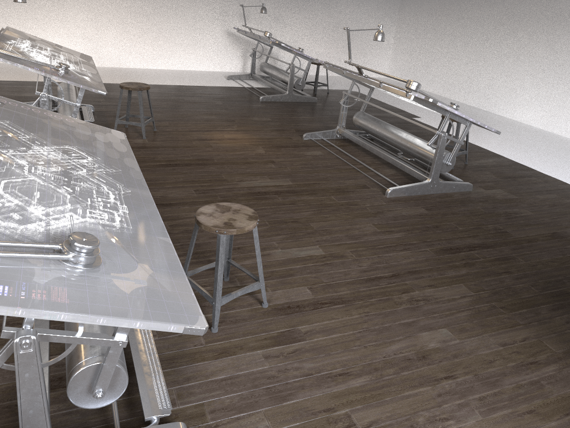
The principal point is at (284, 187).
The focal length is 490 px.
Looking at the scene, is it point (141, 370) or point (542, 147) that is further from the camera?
point (542, 147)

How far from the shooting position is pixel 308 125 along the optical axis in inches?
254

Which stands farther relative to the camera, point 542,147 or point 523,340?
point 542,147

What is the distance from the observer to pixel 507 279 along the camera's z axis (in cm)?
319

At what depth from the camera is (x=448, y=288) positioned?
3006 mm

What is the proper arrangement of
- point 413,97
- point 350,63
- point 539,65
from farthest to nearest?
point 539,65 → point 350,63 → point 413,97

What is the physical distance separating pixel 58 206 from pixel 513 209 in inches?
152

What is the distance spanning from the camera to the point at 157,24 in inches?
355

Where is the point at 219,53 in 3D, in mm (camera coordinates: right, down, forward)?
(-1293, -2643, 9664)

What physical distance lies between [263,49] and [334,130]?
186 inches

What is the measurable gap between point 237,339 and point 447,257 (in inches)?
67.0

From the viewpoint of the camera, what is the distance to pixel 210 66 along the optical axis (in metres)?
9.70

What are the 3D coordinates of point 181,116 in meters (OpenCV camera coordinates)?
(-1.30, -0.89, 6.18)

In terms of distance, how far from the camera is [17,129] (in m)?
2.42

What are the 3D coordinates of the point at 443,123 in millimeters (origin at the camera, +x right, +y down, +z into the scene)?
(1402, -573, 4366)

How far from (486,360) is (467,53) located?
7865mm

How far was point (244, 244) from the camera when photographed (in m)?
3.26

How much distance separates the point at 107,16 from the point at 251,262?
283 inches

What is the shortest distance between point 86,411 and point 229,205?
1.12 meters

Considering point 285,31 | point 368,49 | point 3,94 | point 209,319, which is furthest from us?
point 368,49

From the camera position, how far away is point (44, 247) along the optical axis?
57.9 inches

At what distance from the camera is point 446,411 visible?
6.84ft

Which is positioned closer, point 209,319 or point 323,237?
point 209,319
